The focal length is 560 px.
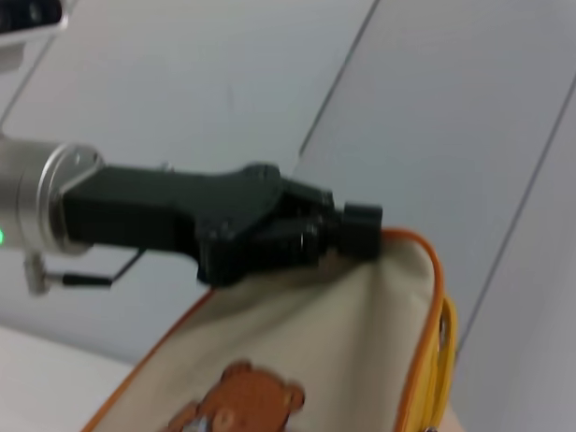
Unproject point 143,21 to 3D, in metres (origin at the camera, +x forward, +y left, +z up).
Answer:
(0.764, 0.192, 0.259)

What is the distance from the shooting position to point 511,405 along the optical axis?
0.58 metres

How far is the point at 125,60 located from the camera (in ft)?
2.49

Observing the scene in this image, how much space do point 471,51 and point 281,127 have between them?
30.7 cm

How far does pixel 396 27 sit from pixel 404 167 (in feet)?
0.90

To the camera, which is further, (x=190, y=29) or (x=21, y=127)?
(x=190, y=29)

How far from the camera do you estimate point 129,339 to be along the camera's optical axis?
0.83 metres

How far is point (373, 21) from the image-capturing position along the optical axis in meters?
0.97

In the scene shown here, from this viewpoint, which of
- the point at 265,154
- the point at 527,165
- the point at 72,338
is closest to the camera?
the point at 527,165

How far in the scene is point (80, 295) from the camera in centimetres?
78.1

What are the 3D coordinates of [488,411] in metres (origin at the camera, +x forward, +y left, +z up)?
(0.596, -0.210, -0.205)

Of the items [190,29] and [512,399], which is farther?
[190,29]

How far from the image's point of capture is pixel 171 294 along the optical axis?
0.86 meters

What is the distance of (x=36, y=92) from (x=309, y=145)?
42.5cm

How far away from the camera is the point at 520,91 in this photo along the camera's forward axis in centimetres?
73.3

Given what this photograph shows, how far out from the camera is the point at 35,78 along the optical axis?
69.9cm

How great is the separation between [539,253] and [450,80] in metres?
0.30
